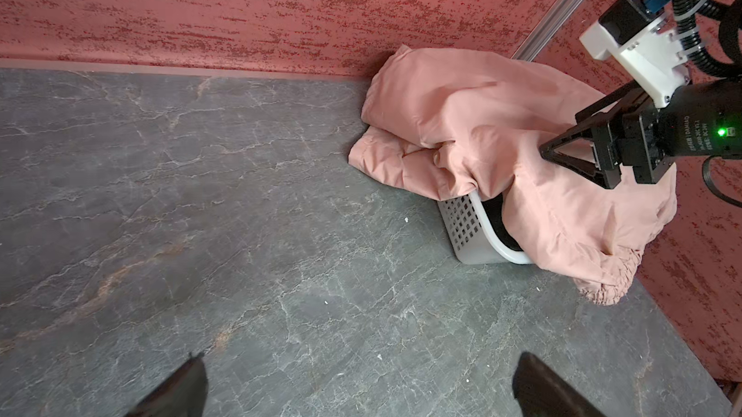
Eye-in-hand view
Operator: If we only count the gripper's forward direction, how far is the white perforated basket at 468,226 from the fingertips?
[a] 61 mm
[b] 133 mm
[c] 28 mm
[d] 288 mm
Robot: [d]
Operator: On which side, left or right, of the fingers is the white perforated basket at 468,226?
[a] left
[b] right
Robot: [b]
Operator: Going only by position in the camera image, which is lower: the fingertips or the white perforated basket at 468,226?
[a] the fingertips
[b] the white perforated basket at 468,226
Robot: [a]
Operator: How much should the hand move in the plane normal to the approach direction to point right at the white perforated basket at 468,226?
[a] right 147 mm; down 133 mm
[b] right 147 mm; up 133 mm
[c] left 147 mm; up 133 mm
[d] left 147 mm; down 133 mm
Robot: [a]
